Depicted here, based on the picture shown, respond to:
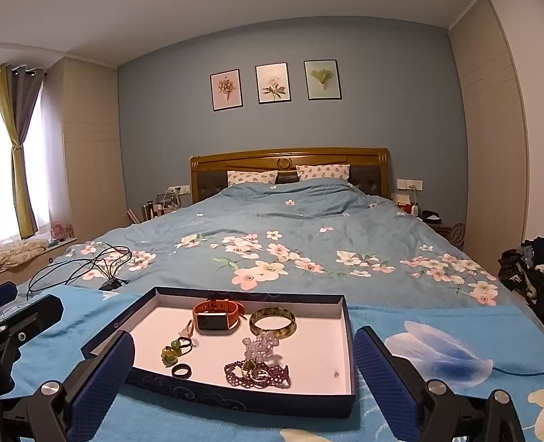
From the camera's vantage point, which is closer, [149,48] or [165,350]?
[165,350]

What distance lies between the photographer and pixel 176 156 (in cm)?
259.5

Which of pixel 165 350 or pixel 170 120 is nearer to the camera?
pixel 165 350

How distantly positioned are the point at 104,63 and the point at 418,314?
3452 mm

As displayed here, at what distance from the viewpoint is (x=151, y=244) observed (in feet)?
3.621

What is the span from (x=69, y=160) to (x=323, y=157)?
7.668ft

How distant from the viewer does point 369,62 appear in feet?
6.723

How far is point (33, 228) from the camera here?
1789 mm

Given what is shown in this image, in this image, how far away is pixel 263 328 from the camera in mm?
338

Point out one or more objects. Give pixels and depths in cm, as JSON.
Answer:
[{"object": "tray", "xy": [241, 401], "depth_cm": 19.5}]

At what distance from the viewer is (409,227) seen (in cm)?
115.8

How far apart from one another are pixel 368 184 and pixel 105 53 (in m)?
2.927

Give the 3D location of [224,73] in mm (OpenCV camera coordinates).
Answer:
(-412, -1459, 2322)

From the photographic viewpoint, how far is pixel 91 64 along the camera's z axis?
2081 mm

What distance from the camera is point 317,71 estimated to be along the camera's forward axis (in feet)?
7.109

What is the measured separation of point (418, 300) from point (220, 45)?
2.732 metres

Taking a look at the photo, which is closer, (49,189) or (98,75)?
(49,189)

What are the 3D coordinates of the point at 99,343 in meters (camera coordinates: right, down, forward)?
(-0.212, 0.147, 0.258)
